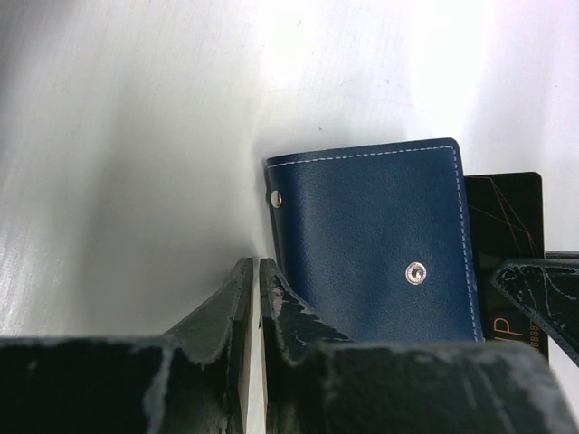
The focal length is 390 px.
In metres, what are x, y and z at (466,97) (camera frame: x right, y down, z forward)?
(0.101, -0.069, 0.231)

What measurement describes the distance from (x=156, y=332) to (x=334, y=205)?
0.078 meters

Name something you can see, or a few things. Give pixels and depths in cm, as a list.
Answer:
- card [508, 217]: 15.4 cm
- wallet [373, 240]: 14.9 cm

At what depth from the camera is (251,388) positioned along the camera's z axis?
152 millimetres

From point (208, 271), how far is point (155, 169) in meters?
0.042

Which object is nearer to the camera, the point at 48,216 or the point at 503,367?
the point at 503,367

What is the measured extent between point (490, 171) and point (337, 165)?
0.140 metres

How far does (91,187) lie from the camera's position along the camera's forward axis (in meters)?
0.124

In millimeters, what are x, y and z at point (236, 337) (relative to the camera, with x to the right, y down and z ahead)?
(-11, 25, 79)

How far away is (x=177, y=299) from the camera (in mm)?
138

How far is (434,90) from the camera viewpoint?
216 millimetres

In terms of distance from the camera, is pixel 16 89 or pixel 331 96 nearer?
pixel 16 89

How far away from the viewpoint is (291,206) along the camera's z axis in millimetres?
143

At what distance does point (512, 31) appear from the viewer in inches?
10.18

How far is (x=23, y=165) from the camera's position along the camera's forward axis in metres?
0.114

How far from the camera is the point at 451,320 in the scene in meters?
0.157

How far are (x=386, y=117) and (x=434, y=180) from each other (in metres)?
0.054

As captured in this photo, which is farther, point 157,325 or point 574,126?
point 574,126
